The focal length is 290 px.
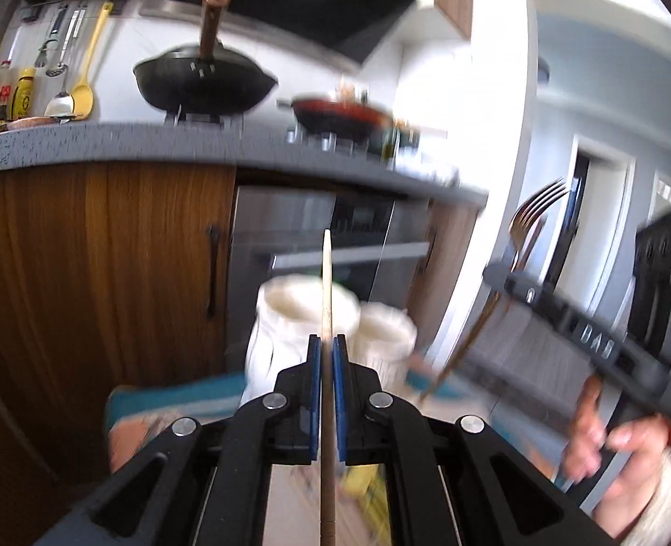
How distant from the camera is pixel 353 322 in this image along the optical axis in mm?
222

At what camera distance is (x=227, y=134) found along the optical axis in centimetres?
32.0

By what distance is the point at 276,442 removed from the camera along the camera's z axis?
0.216 ft

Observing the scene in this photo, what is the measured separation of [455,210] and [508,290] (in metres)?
0.850

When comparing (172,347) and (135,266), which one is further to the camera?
(172,347)

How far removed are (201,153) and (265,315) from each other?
23.6cm

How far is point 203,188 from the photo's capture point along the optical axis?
35.6 cm

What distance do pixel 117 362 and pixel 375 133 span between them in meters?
0.864

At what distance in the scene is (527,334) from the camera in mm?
1849

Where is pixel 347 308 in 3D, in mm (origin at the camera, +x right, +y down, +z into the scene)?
(10, 29, 238)

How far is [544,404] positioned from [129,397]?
1.681 meters

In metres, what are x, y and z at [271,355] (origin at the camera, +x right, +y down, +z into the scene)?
(-0.048, 0.063, 0.210)

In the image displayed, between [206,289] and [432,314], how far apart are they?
950 millimetres

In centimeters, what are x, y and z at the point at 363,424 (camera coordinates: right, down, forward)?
(0.8, 4.2, 7.3)

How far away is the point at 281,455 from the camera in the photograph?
0.065 m

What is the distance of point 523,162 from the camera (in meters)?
1.017

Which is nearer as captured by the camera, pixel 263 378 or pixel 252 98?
pixel 263 378

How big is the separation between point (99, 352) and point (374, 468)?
0.408 m

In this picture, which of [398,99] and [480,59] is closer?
[480,59]

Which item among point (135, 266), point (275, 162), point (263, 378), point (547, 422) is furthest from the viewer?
point (547, 422)

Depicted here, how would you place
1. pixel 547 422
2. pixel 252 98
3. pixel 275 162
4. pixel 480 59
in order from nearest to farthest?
pixel 275 162, pixel 252 98, pixel 480 59, pixel 547 422

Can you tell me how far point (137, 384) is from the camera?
38.0 centimetres

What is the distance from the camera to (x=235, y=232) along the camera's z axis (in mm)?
419
